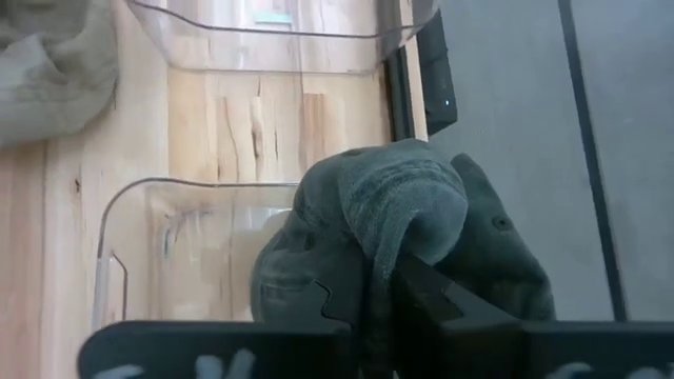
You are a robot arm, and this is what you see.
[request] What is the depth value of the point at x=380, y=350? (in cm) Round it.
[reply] 9 cm.
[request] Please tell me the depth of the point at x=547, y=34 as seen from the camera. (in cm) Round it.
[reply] 159 cm or so.
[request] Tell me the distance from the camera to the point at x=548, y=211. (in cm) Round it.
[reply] Roughly 144 cm.
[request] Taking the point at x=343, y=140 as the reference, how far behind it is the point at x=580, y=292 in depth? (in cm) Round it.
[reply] It's 106 cm farther away.
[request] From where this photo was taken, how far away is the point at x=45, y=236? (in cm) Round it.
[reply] Looks like 28 cm.
